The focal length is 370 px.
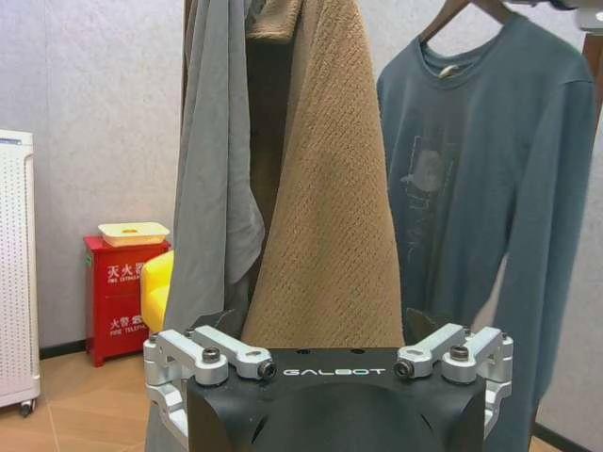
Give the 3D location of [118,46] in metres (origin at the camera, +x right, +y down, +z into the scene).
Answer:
(-0.833, -0.833, 1.660)

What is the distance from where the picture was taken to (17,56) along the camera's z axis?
4.771ft

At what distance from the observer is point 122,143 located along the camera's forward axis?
68.93 inches

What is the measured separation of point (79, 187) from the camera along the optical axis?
167.7cm

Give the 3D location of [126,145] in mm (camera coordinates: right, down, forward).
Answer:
(-841, -410, 1763)

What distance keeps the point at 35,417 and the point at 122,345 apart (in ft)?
1.381

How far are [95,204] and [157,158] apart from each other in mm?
365

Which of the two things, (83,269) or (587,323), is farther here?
(83,269)

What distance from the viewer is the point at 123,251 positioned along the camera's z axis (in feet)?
5.321

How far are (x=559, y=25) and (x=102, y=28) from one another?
5.914 feet

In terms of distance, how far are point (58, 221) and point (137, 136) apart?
1.726 ft

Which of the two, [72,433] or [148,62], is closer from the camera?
[72,433]

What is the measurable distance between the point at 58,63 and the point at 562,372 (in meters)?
2.371

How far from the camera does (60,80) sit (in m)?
1.557

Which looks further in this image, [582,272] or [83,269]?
[83,269]

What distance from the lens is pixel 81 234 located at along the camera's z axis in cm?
171.7

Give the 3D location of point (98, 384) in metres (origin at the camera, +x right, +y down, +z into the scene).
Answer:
(-0.860, 0.644, 1.551)

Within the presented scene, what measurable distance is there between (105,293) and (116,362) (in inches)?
13.91

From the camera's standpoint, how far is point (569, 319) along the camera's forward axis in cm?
138.1

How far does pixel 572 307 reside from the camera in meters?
1.373

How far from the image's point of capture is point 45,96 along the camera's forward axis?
5.037ft
